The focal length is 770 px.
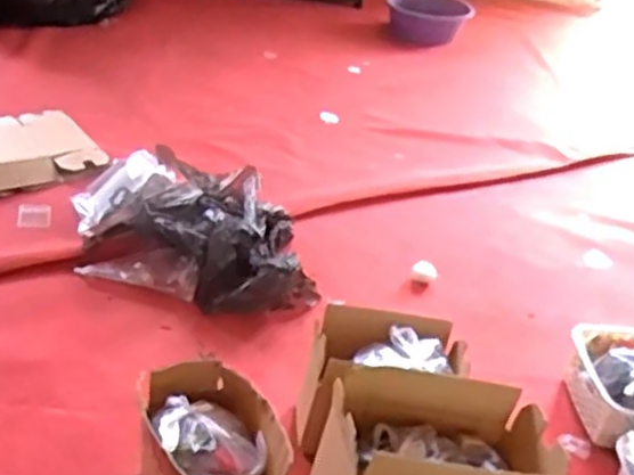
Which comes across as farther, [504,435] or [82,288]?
[82,288]

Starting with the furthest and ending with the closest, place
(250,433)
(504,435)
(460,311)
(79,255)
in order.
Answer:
(460,311), (79,255), (504,435), (250,433)

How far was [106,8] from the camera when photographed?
261.2 centimetres

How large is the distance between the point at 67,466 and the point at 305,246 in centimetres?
69.1

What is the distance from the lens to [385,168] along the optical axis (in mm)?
1985

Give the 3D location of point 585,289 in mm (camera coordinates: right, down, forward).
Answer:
(538, 107, 1686)

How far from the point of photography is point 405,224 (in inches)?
68.81

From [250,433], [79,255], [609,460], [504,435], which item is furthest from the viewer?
[79,255]

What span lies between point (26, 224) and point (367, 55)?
1687 mm

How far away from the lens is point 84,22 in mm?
2515

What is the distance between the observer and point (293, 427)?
3.808 ft

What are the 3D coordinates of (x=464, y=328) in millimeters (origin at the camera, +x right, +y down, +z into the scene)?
(264, 169, 1482)

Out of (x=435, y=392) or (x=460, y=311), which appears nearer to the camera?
(x=435, y=392)

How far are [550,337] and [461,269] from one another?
0.22 meters

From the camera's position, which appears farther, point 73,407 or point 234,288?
point 234,288

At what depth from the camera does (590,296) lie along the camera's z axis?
5.465 feet

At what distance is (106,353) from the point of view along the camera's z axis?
3.895 feet

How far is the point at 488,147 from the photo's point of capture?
2269 millimetres

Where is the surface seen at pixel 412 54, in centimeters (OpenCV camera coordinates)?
(32.8, -66.2, 285.1)

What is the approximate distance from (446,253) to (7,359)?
3.068 ft

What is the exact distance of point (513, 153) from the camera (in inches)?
89.42

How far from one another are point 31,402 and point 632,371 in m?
0.90

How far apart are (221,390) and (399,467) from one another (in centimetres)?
25.1
